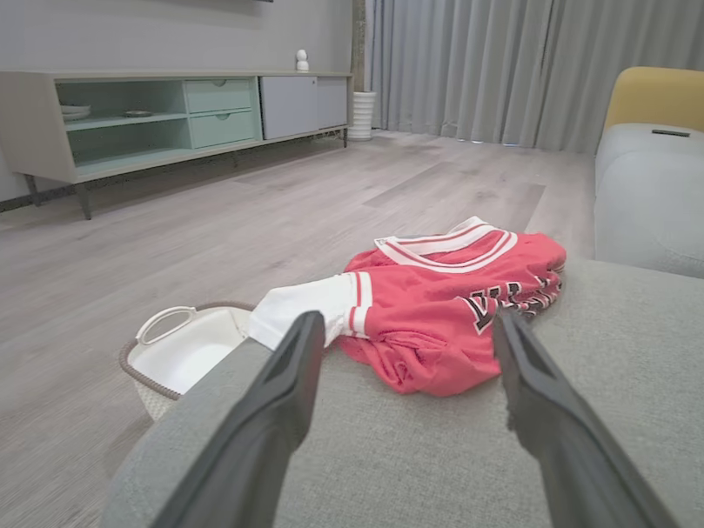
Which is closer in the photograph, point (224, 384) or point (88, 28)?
point (224, 384)

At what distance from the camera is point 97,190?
2.093 meters

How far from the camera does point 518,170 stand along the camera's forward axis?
2809 mm

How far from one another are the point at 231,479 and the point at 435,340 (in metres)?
0.252

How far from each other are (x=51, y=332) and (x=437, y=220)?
1351 millimetres

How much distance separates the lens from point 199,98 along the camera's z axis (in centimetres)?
207.8

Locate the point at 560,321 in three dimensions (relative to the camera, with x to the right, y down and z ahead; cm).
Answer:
(18.7, 5.1, 35.7)

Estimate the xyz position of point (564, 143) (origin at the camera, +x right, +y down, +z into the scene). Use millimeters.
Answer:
(1866, -1072, 3570)

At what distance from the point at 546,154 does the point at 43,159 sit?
10.905ft

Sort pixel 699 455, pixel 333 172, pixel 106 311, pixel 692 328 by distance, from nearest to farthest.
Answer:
pixel 699 455 → pixel 692 328 → pixel 106 311 → pixel 333 172

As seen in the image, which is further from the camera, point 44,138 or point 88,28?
point 88,28

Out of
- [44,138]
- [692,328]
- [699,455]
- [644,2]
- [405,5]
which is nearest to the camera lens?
[699,455]

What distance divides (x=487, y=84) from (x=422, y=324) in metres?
3.962

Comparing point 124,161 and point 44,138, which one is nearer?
point 44,138

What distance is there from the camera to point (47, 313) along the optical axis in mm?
1131

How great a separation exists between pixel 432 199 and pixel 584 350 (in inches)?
71.86

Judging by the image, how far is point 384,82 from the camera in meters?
4.197

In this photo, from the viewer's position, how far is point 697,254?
0.617 meters

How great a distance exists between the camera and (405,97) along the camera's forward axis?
163.00 inches

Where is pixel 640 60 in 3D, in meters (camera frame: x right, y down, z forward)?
(2.242, -1.606, 3.082)

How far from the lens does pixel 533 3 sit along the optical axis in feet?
10.927

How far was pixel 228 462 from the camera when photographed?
0.219ft

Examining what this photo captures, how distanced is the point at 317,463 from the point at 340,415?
37 millimetres
